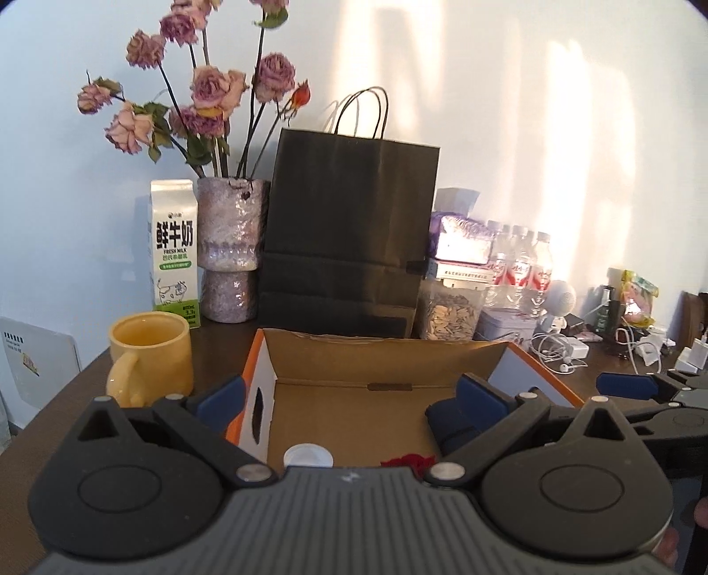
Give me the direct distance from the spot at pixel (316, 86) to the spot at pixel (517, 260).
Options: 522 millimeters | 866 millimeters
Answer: 522 millimeters
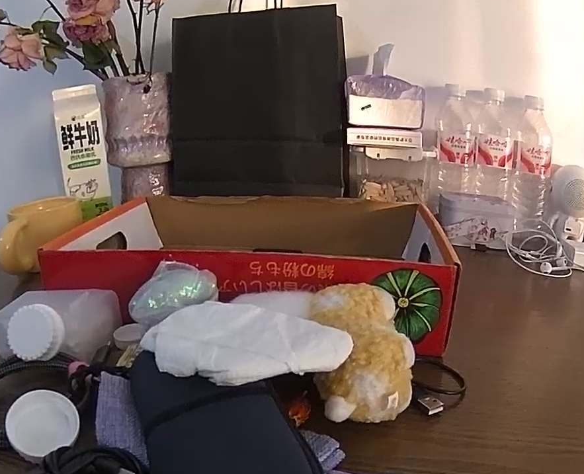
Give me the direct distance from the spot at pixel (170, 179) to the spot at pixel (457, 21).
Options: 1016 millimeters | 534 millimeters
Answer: 534 millimeters
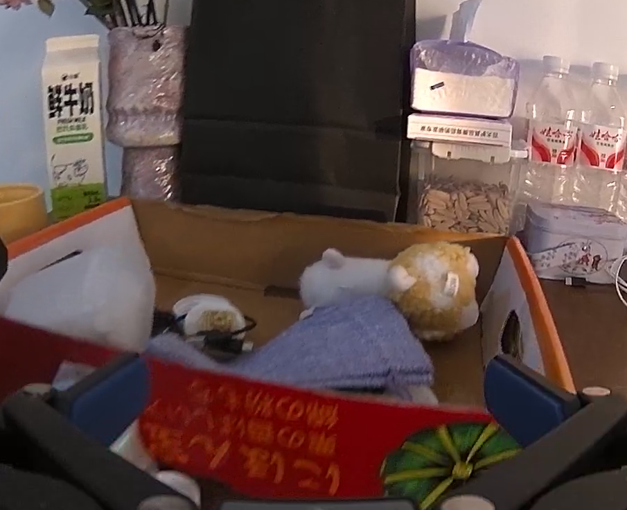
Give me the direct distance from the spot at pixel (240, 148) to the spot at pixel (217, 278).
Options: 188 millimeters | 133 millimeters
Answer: 188 millimeters
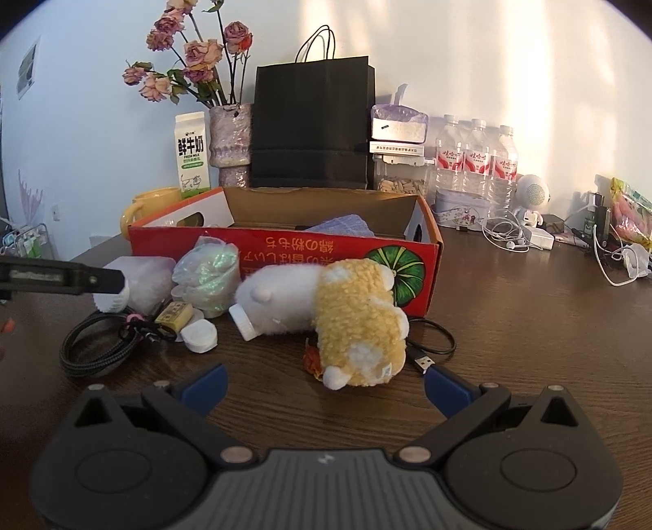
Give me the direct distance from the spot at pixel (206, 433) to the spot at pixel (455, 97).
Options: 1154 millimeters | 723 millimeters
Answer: 723 millimeters
